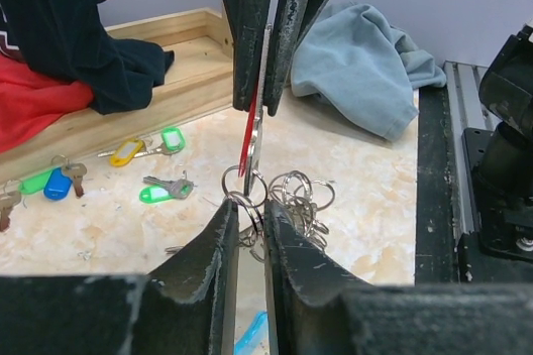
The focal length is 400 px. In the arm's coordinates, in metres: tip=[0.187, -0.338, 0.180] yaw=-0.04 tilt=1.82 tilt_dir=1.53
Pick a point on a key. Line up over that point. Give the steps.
Key: at (5, 201)
Where the gripper would land: (251, 209)
Offset right in the image ≈ -0.243 m
Offset up in the image ≈ 0.168 m
Image right, in the arm's axes = (cos(yaw), sin(yaw)) = (cos(-0.04), sin(-0.04)) = (0.999, -0.040)
Image up, in the arm's axes = (-sin(yaw), cos(yaw)) = (0.040, 0.999)
Move = offset right × image right + offset up × image up = -0.243 × (0.999, -0.040) + 0.168 × (0.040, 0.999) = (-0.236, 0.178) m
New position = tip + move = (0.187, -0.338) + (-0.236, 0.178) = (-0.049, -0.160) m
Length of the move = √((-0.236)² + 0.178²) = 0.296 m
Lined up already (within 0.02 m)? 0.296 ≥ 0.02, so no
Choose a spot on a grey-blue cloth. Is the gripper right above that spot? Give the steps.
Grey-blue cloth: at (357, 62)
Where the gripper would land: (251, 209)
Offset right in the image ≈ 0.129 m
Offset up in the image ≈ 0.374 m
Image right, in the arm's axes = (cos(yaw), sin(yaw)) = (cos(-0.04), sin(-0.04)) = (0.999, -0.040)
Image up, in the arm's axes = (-sin(yaw), cos(yaw)) = (0.040, 0.999)
Move = offset right × image right + offset up × image up = 0.129 × (0.999, -0.040) + 0.374 × (0.040, 0.999) = (0.144, 0.368) m
New position = tip + move = (0.187, -0.338) + (0.144, 0.368) = (0.331, 0.030) m
Length of the move = √(0.144² + 0.368²) = 0.395 m
Lined up (within 0.02 m)? 0.395 ≥ 0.02, so no
